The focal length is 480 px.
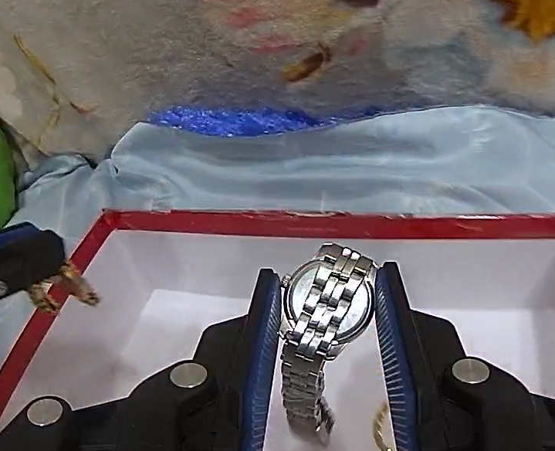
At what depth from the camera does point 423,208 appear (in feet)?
1.09

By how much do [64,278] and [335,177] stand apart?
24.0 cm

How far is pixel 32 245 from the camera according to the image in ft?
0.54

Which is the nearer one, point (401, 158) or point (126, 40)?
point (401, 158)

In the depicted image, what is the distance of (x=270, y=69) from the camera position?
396 mm

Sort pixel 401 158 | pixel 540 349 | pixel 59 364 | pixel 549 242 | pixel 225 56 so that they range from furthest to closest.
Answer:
pixel 225 56, pixel 401 158, pixel 59 364, pixel 540 349, pixel 549 242

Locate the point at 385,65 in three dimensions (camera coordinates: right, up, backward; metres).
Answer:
(0.086, 0.128, -0.362)

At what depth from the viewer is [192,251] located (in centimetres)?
33.8

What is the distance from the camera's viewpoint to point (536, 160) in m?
0.32

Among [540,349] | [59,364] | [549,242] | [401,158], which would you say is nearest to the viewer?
[549,242]

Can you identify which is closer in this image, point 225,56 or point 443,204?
point 443,204

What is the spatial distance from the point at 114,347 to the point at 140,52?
26.0cm

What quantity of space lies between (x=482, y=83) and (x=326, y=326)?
29.9 cm

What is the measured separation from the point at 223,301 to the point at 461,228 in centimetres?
19.3

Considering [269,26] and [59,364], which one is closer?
[59,364]

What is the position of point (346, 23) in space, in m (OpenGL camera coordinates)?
(0.050, 0.151, -0.336)

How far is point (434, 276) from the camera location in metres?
0.29

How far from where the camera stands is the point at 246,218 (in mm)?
298

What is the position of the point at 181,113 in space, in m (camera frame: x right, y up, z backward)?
(-0.097, 0.108, -0.459)

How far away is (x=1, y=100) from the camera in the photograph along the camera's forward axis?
0.50 m

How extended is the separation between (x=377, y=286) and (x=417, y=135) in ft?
0.83

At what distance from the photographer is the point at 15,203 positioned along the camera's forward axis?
0.56m

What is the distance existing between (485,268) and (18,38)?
47.6 centimetres
